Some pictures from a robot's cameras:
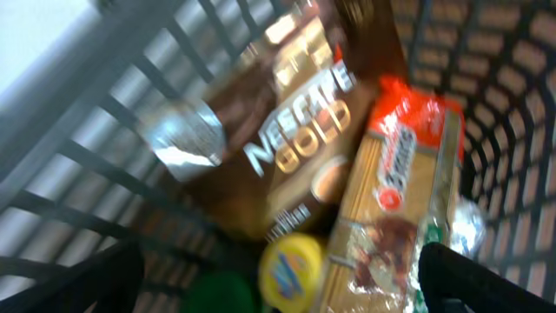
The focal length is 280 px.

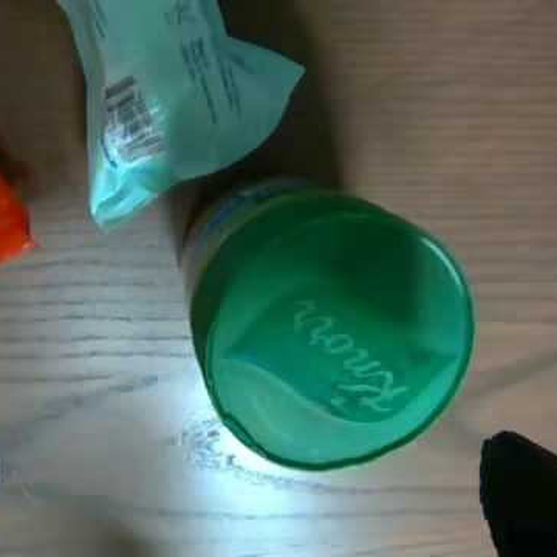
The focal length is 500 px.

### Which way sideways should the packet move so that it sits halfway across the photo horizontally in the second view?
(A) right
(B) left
A

